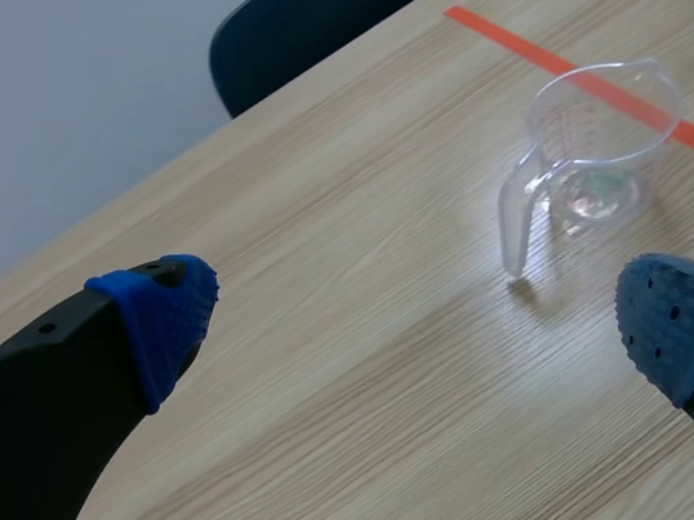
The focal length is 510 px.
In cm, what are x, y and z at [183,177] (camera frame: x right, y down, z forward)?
(-19.4, -9.9, 61.6)

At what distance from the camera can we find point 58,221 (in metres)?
0.727

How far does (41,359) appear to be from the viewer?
0.073m

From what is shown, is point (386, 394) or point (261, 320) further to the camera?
point (261, 320)

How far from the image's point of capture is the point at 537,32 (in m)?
0.517

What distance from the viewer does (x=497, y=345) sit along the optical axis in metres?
0.355

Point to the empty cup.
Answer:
(592, 150)

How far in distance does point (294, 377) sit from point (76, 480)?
0.330 meters

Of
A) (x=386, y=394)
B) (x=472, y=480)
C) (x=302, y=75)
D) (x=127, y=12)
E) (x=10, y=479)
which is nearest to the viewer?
(x=10, y=479)

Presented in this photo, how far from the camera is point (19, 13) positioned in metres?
0.681

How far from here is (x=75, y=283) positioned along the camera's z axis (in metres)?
0.581

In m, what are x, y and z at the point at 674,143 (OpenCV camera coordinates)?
(0.259, -0.092, 0.383)

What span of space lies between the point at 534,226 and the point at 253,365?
25.5 centimetres

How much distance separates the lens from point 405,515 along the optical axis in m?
0.319

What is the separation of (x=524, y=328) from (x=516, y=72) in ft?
0.919

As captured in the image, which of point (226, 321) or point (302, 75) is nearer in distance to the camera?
point (226, 321)

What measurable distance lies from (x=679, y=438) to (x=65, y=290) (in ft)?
1.942

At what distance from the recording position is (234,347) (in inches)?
17.50
